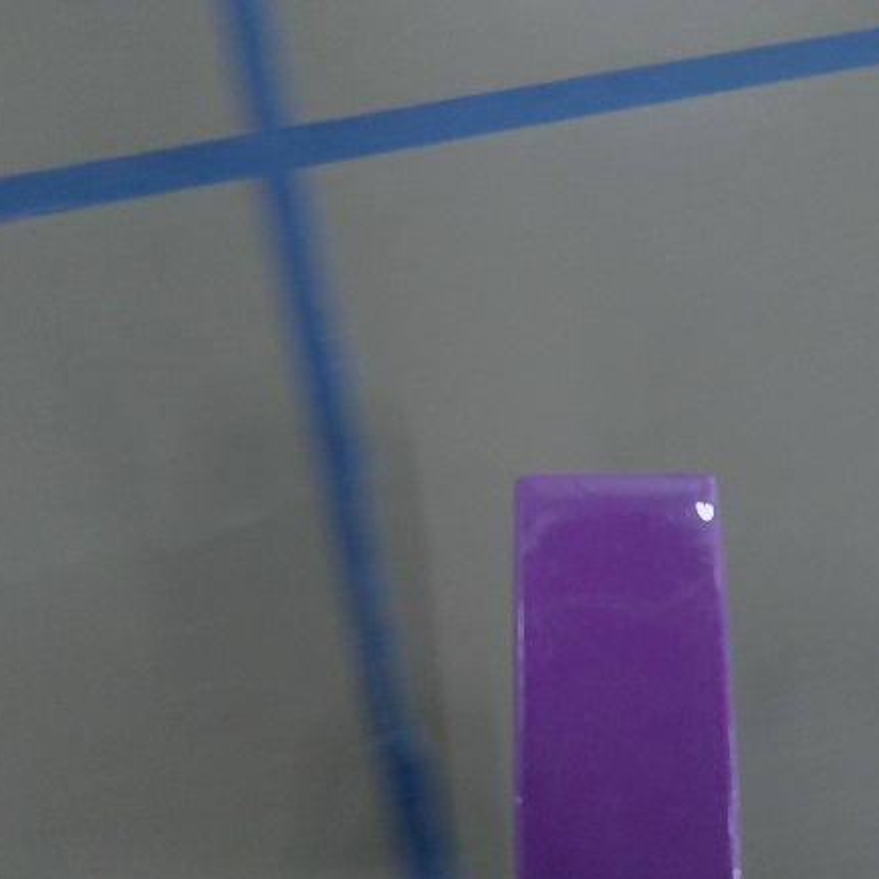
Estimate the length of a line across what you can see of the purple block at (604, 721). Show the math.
Actual size ~ 3.1 cm
Opposite edges: (519, 721), (730, 721)
Size in the image = 730 - 519 = 211 px
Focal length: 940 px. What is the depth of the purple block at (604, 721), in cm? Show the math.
Distance = focal length * actual size / size in the image = 940 * 3.1 / 211 = 13.8 cm
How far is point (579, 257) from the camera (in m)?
0.231
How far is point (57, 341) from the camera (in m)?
0.204
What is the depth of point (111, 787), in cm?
20.0
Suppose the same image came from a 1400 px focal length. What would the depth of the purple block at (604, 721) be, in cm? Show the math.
Distance = focal length * actual size / size in the image = 1400 * 3.1 / 211 = 20.6 cm
